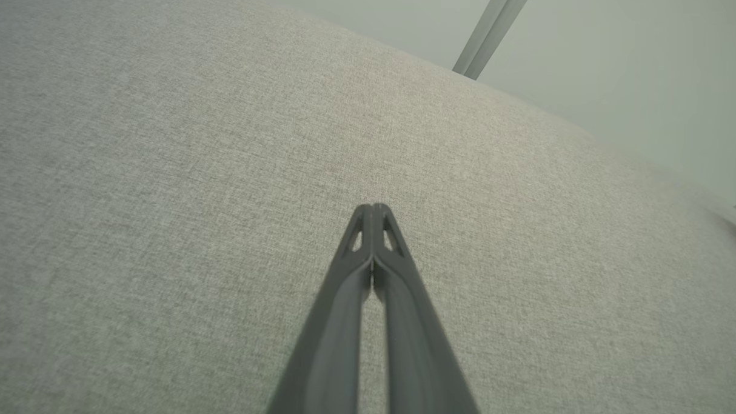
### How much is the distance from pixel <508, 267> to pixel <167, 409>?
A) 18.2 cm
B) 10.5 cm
A

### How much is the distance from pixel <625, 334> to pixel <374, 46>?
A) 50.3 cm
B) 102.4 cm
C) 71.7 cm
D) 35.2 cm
D

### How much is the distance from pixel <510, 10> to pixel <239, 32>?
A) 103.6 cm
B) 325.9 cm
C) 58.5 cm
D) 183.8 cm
C

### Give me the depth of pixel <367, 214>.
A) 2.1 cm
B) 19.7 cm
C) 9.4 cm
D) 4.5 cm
C

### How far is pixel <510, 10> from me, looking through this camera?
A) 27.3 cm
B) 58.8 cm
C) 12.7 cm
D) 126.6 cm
B

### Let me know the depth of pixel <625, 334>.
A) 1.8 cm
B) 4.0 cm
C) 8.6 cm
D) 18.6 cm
D

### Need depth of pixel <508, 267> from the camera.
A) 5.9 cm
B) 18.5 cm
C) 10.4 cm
B

